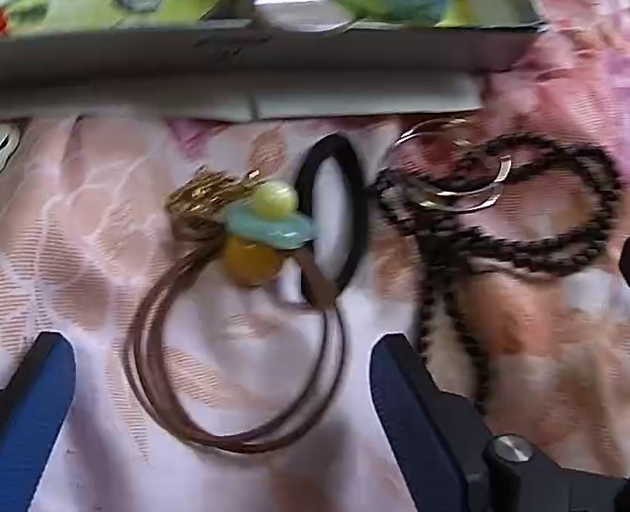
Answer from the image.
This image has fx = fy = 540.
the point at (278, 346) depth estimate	14 centimetres
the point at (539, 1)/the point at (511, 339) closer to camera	the point at (511, 339)
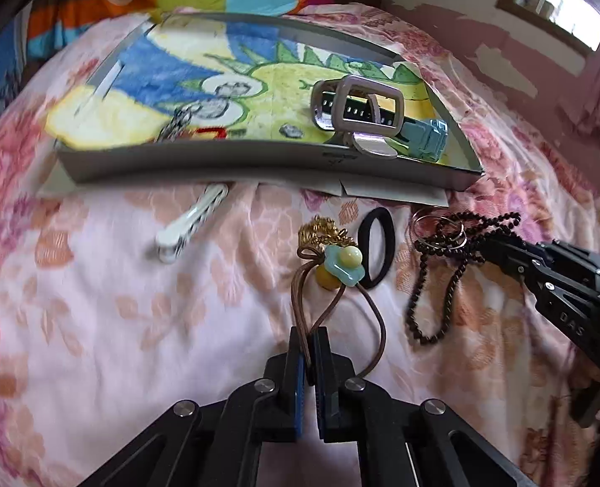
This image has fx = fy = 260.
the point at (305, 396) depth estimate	10 centimetres
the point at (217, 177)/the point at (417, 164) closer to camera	the point at (217, 177)
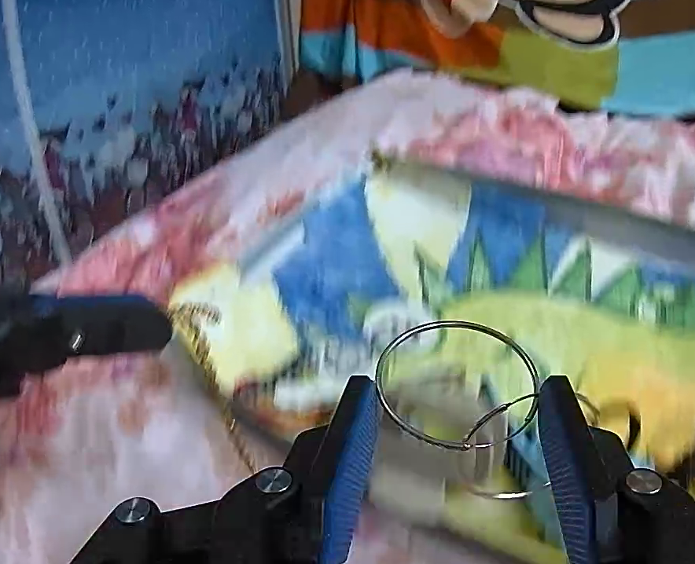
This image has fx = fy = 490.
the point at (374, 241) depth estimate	38 centimetres
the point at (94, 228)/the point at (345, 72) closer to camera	the point at (94, 228)
